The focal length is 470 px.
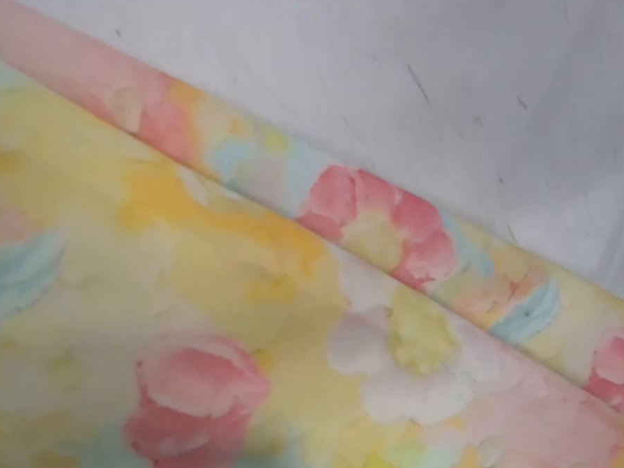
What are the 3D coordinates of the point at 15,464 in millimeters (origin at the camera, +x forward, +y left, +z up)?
(81, 57, -42)

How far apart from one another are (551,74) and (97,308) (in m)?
0.177

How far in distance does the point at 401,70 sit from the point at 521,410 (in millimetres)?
99

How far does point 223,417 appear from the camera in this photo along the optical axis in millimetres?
101

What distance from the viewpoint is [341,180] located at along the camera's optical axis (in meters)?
0.132

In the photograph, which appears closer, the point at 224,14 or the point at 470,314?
the point at 224,14

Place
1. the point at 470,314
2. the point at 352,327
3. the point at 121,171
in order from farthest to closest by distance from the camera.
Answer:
1. the point at 470,314
2. the point at 352,327
3. the point at 121,171

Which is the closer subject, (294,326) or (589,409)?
(294,326)

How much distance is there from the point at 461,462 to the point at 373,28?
116 millimetres

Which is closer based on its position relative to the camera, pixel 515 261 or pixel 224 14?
pixel 224 14

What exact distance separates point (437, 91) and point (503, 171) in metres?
0.034

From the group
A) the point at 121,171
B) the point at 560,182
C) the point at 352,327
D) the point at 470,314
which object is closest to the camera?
the point at 121,171

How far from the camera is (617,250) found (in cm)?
19.6

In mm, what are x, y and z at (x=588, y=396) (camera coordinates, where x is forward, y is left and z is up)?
(160, -84, -48)

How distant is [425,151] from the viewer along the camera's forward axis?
15.2 cm

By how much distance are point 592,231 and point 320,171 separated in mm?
116

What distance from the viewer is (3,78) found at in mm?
91

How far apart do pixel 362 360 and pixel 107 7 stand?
100 mm

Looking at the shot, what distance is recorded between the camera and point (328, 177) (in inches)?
5.14

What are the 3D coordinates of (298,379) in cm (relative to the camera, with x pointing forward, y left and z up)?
(11.2, 0.4, -3.3)

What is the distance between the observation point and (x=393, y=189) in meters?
0.141

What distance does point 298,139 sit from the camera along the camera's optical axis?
5.03 inches

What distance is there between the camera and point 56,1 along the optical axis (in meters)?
0.100
